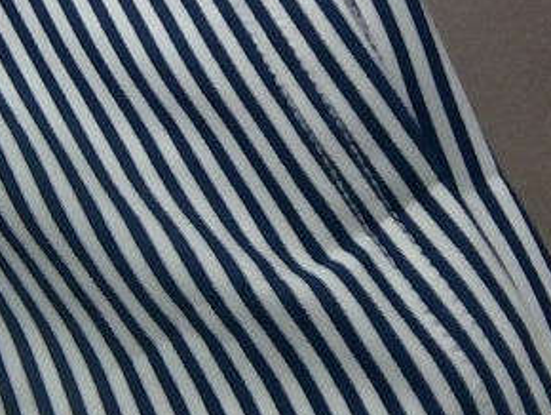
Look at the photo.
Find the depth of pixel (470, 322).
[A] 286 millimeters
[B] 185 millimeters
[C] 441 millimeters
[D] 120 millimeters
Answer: B
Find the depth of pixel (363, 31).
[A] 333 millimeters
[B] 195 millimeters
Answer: B
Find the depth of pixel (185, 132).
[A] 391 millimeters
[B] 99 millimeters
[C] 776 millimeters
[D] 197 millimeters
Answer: D
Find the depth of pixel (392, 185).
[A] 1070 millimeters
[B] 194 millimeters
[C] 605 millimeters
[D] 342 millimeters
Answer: B
